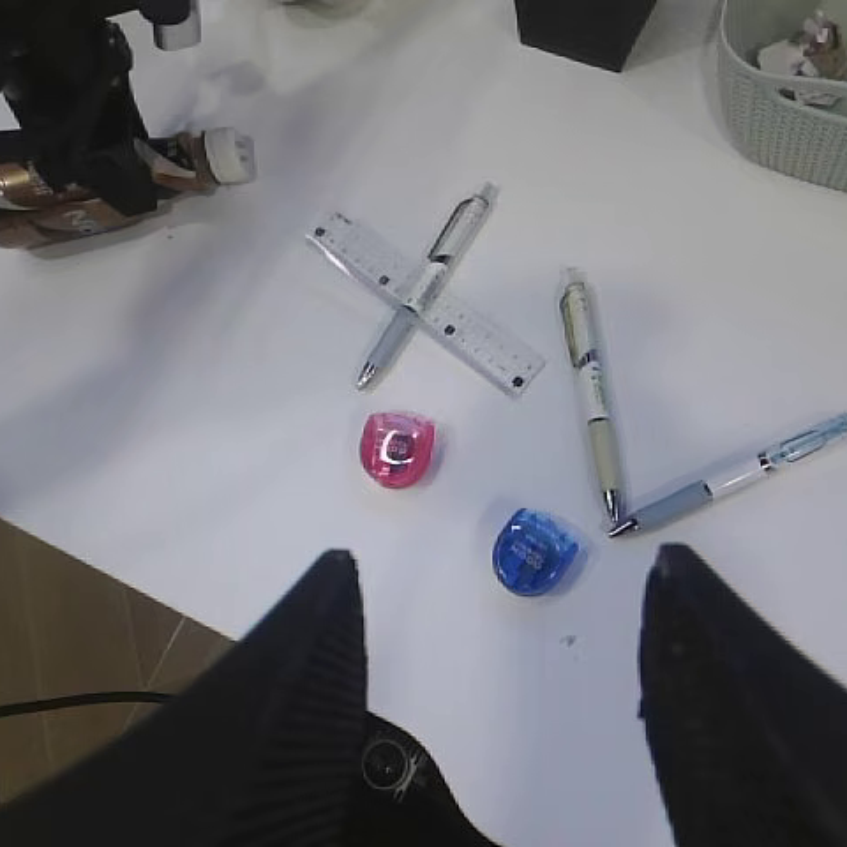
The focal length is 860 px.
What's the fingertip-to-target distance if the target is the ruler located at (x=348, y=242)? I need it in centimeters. 41.9
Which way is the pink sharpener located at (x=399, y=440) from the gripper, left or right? left
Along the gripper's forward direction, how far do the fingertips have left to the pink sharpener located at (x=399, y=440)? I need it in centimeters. 31.2
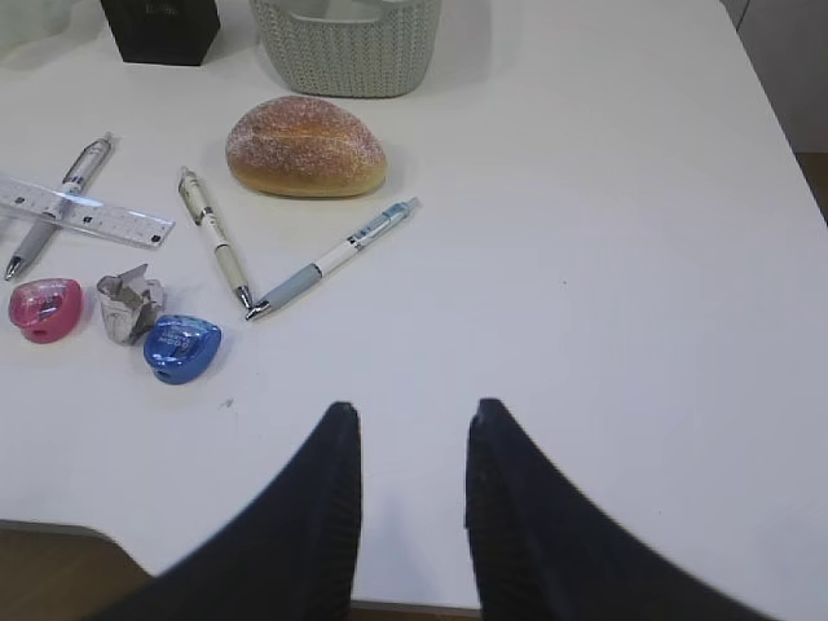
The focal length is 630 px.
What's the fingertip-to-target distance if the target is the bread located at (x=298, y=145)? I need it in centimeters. 33.1
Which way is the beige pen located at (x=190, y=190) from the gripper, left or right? left
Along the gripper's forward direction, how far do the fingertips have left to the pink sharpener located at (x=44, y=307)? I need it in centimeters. 25.0
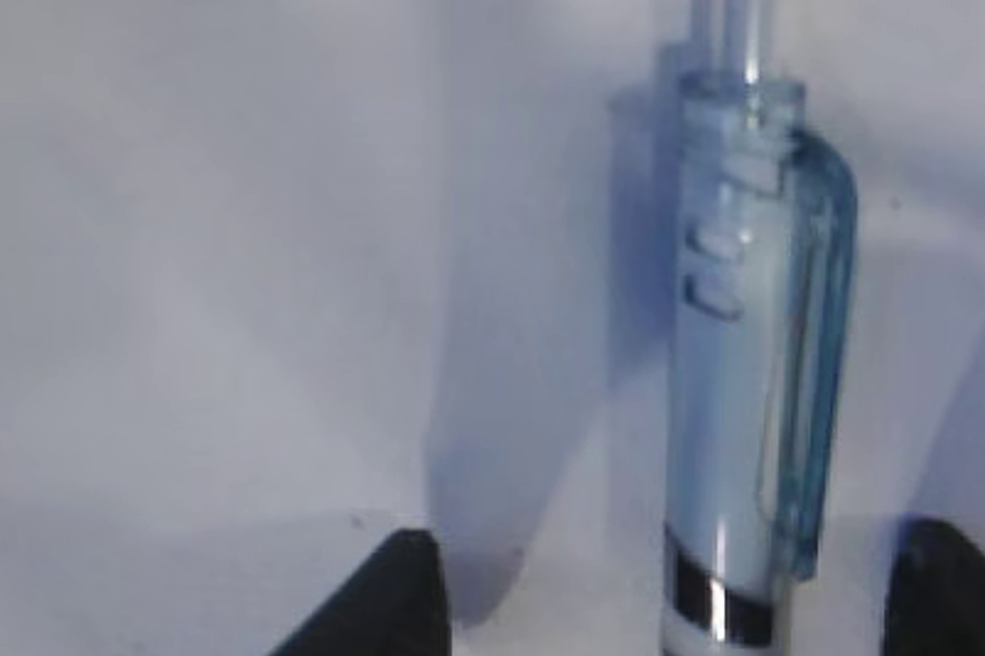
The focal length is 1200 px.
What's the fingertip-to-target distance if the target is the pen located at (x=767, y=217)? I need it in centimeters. 4.0
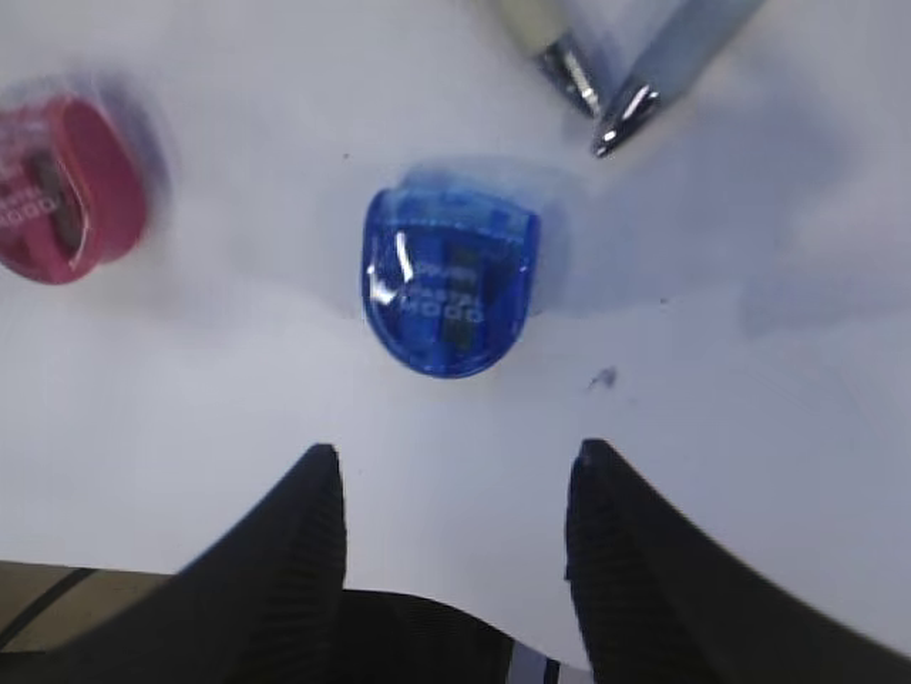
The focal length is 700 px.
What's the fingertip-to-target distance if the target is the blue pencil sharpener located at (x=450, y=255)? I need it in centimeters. 4.3
